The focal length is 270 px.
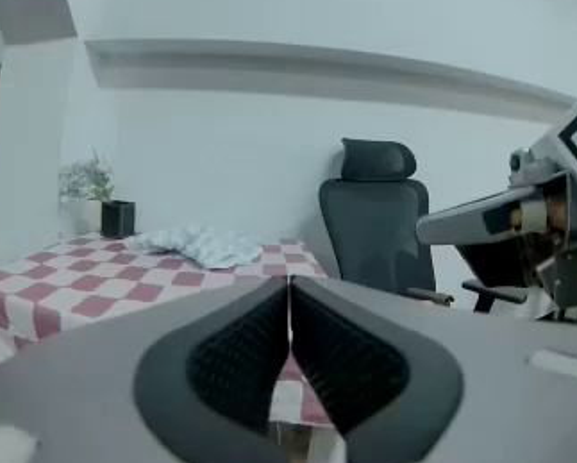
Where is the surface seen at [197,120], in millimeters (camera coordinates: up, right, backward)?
(418, -362, -955)

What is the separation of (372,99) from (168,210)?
3.151ft

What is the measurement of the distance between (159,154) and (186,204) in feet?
0.740

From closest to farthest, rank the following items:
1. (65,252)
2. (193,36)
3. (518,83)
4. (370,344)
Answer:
(370,344)
(65,252)
(193,36)
(518,83)

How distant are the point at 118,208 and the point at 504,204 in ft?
3.231

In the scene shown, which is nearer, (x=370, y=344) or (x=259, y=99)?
(x=370, y=344)

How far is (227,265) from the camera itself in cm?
73.1

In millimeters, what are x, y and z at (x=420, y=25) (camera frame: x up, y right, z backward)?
(803, 566, -818)

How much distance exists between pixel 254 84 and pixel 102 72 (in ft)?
2.191

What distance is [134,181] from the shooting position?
3.215ft

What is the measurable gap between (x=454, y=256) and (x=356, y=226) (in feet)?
2.160

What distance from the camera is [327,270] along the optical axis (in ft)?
3.766

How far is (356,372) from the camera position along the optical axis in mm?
86

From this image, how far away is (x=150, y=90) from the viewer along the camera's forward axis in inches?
35.59

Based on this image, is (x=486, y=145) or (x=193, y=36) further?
(x=486, y=145)

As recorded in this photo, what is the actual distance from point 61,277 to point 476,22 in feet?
5.830

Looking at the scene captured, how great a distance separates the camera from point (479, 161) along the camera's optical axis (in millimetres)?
1142

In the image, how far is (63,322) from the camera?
1.337 feet

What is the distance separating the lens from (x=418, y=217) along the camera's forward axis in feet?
3.405

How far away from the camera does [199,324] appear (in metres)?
0.081

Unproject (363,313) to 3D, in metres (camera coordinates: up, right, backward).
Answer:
(-0.026, 0.023, -0.085)

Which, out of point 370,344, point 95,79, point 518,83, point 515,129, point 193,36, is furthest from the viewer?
point 515,129

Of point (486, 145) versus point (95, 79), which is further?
point (486, 145)
